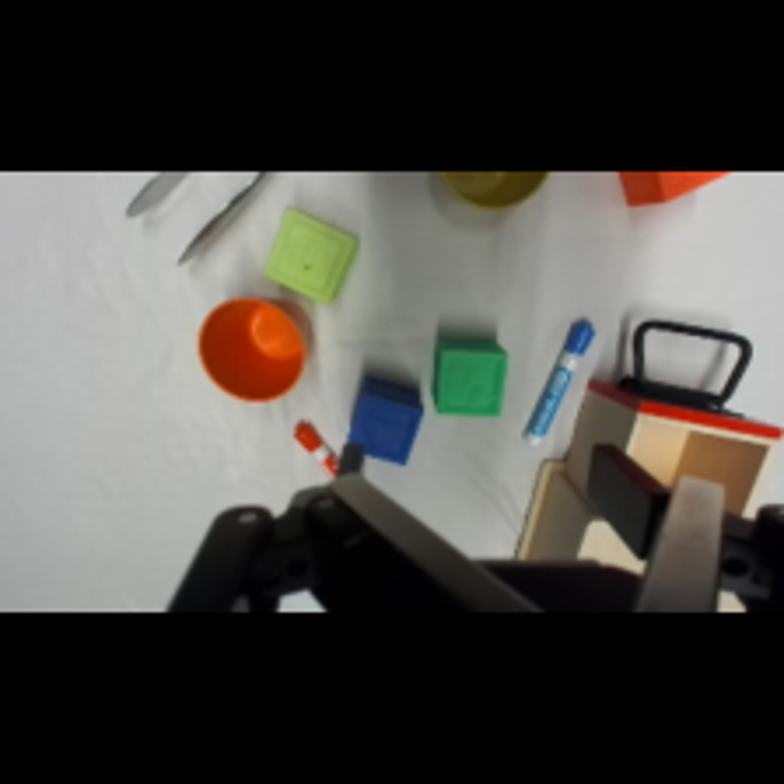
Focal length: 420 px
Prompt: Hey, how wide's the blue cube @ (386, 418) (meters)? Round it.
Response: about 0.06 m

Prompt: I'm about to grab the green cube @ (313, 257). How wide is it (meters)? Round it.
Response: about 0.05 m

